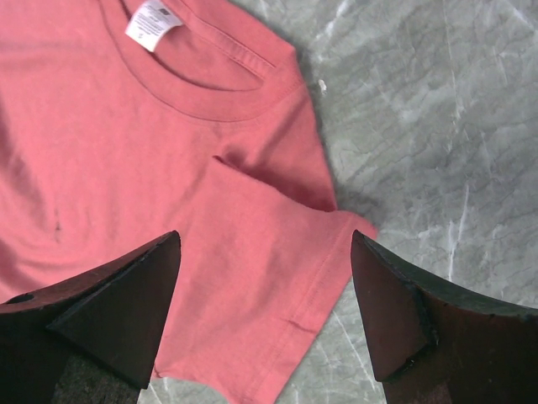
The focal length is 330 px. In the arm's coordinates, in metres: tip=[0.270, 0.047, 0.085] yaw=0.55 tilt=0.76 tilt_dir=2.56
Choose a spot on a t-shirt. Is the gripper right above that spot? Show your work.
T-shirt: pixel (131, 145)
Going straight down, the gripper lands at: (300, 215)
Gap right in the image ≈ -0.146 m
Gap up in the image ≈ 0.039 m
Image right, in the arm's axes = (cos(yaw), sin(yaw)) = (cos(0.55), sin(0.55)) = (0.853, 0.523)
Image up, in the arm's axes = (-sin(yaw), cos(yaw)) = (-0.523, 0.853)
Move = gap right × image right + gap up × image up = -0.146 × (0.853, 0.523) + 0.039 × (-0.523, 0.853) = (-0.145, -0.043) m
Goal = tip + move = (0.270, 0.047) + (-0.145, -0.043) = (0.125, 0.004) m
Distance to move = √((-0.145)² + (-0.043)²) = 0.151 m
Lined up (within 0.02 m)? 0.151 ≥ 0.02, so no
